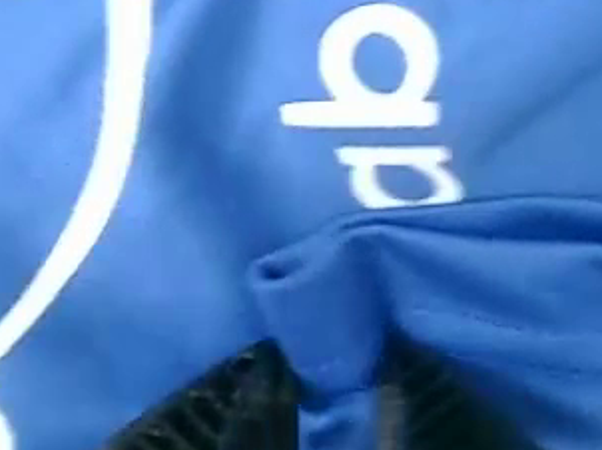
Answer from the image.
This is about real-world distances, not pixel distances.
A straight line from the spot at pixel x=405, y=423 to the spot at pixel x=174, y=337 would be 3.8cm long.
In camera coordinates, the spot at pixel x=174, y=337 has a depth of 13.4cm.
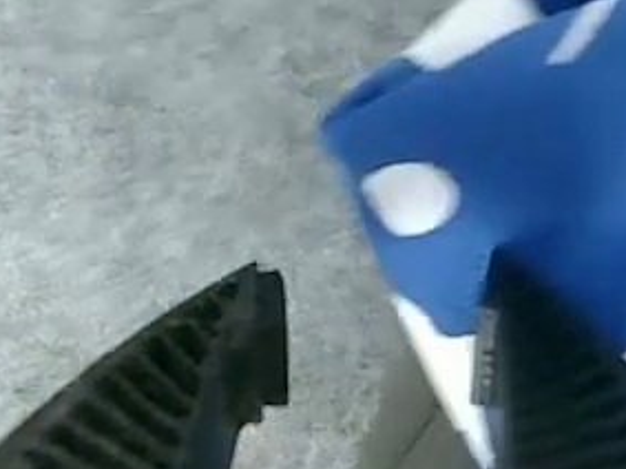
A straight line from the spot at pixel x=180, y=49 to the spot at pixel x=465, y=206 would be 6.0cm long.
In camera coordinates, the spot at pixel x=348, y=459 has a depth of 18.6cm.
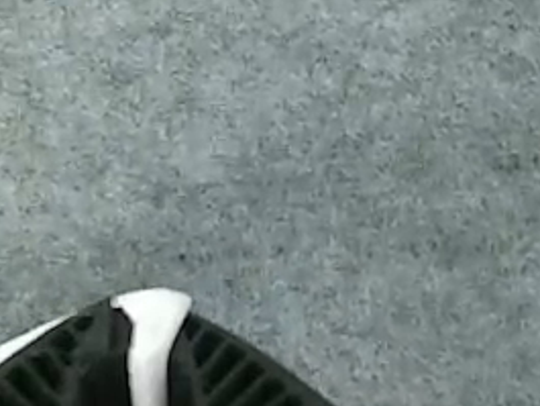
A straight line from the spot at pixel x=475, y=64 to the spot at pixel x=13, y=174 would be 12.7cm long.
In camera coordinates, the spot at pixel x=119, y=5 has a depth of 25.0cm.
